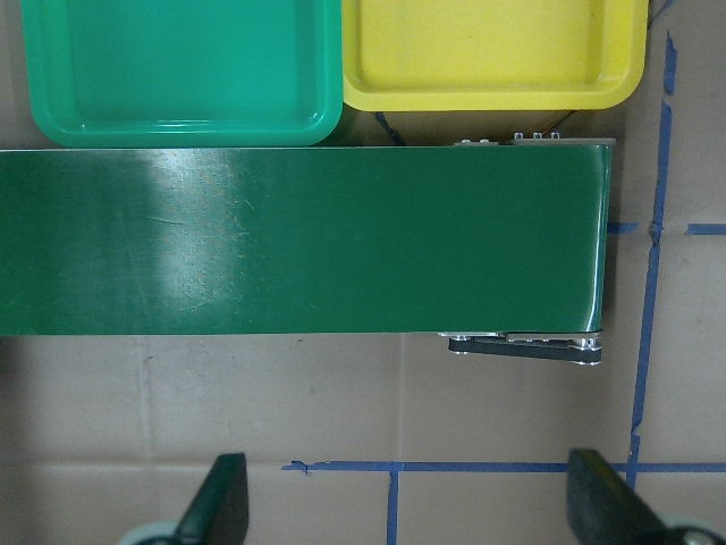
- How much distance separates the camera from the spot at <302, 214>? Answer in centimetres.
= 41.1
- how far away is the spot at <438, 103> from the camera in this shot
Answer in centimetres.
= 44.3
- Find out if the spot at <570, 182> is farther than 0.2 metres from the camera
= yes
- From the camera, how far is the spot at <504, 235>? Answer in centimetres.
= 41.5
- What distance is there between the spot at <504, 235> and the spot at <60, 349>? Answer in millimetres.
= 428
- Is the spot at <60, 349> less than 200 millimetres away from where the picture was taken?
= no
